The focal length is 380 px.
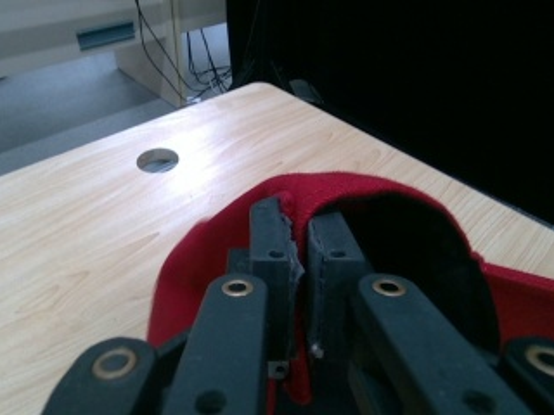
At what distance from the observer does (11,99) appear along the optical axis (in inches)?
62.22

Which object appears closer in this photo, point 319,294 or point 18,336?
point 319,294

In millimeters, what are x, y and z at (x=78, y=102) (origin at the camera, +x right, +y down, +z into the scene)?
(-885, -468, 1609)

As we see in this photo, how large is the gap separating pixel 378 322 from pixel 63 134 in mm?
1644

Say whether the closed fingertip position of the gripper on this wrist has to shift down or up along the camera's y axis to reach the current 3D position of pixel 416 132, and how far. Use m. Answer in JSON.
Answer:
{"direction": "up", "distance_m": 0.249}

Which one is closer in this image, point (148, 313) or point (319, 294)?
point (319, 294)

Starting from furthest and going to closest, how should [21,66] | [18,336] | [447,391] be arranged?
[21,66], [18,336], [447,391]

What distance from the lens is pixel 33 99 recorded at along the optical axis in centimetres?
159.5

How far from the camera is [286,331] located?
82 millimetres

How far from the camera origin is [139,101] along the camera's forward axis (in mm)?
1659

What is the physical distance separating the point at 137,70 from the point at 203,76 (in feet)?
1.033

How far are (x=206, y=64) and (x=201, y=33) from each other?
15.0 cm

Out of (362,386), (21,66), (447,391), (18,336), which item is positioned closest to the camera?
(447,391)

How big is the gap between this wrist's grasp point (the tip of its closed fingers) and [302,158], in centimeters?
35.4

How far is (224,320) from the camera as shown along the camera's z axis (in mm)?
62

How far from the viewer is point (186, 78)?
62.28 inches

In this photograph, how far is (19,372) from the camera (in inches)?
9.79

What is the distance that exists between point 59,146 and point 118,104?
0.358 meters

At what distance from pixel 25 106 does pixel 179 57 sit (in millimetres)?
722

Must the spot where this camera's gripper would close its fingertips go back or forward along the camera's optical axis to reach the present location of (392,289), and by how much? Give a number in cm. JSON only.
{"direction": "back", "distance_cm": 4.0}

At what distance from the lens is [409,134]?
4.122ft

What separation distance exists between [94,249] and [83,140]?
1258mm

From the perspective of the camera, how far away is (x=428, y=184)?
17.47 inches

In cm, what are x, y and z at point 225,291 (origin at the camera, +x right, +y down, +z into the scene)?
(-1.0, 1.6, 7.0)

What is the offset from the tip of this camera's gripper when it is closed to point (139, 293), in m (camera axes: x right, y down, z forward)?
(-0.117, 0.065, 0.191)

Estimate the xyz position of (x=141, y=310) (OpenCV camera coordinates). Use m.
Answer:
(-0.109, 0.083, 0.293)
